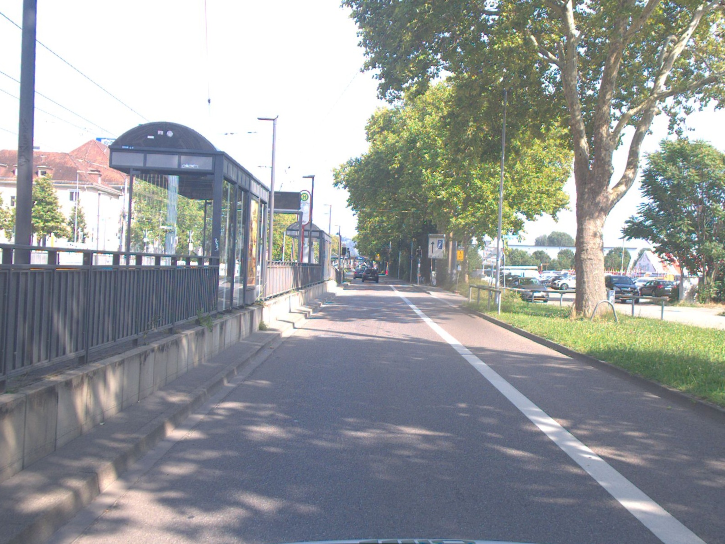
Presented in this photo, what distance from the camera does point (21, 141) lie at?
213 inches

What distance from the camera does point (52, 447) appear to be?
5.33 m

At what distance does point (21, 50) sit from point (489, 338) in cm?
1152

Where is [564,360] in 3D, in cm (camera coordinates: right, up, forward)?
(333, -139, 1197)

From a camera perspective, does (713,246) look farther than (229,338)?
Yes

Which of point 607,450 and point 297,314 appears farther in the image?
point 297,314

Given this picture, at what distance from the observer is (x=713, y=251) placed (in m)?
39.9

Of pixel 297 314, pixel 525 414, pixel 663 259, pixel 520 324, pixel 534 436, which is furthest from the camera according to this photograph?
pixel 663 259

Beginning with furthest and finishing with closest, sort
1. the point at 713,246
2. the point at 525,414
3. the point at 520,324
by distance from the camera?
the point at 713,246
the point at 520,324
the point at 525,414

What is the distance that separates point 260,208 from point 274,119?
4292mm

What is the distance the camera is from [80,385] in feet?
18.8

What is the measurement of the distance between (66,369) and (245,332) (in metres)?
8.18

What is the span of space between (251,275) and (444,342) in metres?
4.16

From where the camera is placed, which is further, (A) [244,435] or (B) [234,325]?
(B) [234,325]

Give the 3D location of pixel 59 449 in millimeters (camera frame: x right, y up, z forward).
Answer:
(-2179, -1221, 5325)

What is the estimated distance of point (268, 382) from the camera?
923 cm

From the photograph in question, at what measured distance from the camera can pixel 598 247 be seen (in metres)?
21.8

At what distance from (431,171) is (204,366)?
38124mm

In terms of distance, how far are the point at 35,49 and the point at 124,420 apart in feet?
9.64

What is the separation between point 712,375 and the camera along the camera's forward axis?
892 centimetres

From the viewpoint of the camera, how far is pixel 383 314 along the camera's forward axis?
2259cm

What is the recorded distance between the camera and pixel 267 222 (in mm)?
17355

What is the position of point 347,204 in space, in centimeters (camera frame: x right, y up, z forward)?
(-133, 568, 6493)
